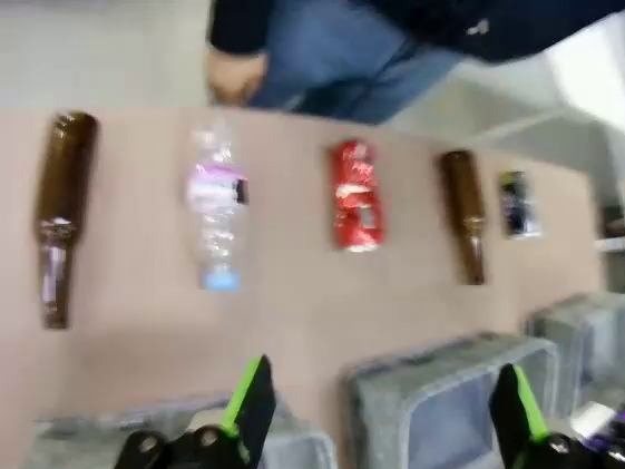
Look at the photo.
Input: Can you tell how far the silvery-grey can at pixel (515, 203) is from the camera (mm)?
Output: About 624 millimetres
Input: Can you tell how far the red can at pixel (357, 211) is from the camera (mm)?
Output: About 443 millimetres
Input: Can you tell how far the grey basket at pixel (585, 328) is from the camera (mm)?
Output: About 562 millimetres
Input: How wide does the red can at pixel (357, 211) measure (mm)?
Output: About 49 millimetres
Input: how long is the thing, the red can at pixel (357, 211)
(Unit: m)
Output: About 0.129 metres
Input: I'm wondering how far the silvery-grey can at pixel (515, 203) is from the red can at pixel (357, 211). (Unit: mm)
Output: About 320 millimetres
